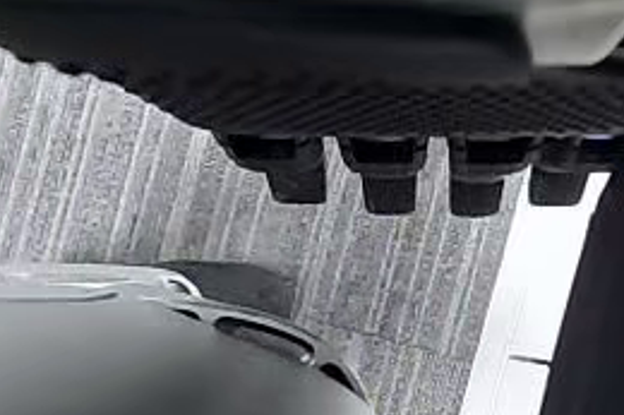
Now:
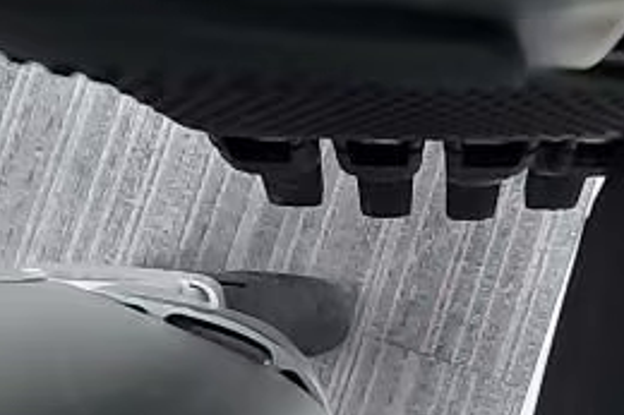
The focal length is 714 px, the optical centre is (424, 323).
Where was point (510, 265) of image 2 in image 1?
[448, 239]
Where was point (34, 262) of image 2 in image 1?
out of view
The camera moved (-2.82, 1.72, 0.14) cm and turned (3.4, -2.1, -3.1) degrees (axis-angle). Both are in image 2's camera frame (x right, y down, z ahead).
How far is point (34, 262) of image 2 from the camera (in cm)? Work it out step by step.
Same point in image 1: out of view, so can't triangulate
Estimated depth ≈ 58.8 cm
